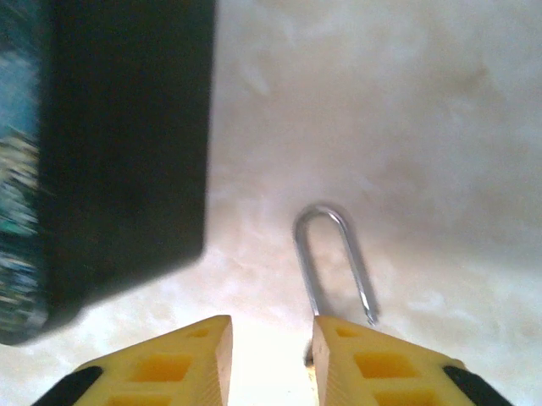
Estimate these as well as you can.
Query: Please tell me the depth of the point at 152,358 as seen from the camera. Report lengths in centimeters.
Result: 7 centimeters
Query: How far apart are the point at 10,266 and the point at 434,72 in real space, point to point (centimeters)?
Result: 15 centimeters
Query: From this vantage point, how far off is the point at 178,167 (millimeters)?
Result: 136 millimeters
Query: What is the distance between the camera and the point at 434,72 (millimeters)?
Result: 128 millimeters
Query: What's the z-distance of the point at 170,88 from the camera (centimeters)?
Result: 13 centimeters
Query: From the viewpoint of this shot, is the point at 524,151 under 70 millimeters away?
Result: No
